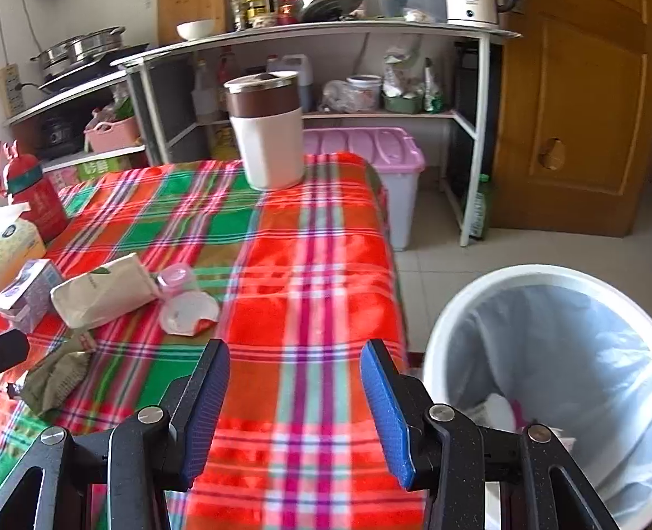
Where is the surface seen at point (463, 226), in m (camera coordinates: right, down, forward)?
(0.473, -0.129, 1.103)

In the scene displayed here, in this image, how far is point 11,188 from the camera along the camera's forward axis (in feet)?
1.01

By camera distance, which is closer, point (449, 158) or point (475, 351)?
point (475, 351)

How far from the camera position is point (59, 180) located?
3.538 feet

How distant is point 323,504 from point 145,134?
1108 millimetres

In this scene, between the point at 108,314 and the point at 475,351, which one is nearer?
the point at 108,314

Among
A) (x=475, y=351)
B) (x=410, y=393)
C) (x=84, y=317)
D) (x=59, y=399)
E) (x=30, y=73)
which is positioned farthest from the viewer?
(x=30, y=73)

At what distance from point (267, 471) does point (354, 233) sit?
0.23 m

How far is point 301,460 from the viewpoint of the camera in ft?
0.54

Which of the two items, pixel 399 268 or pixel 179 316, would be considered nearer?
pixel 179 316

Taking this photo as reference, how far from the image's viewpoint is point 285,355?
22.2 cm

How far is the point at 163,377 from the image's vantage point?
207 mm

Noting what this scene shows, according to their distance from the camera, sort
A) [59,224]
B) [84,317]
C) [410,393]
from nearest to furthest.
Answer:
[410,393] < [84,317] < [59,224]

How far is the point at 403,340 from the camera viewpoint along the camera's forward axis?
23.6 cm

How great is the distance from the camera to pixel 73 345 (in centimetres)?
20.0

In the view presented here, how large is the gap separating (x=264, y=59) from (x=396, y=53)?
1.667 feet

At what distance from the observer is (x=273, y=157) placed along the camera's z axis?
1.243ft

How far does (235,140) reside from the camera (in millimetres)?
1280

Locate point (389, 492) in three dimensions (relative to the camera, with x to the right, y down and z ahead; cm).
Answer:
(3.5, 11.6, 14.7)

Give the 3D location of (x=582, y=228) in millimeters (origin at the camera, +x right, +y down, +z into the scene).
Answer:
(1081, -147, 1136)

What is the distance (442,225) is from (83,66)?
1400 mm

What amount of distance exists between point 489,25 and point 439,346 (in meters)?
0.89

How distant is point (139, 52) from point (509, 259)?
60.69 inches
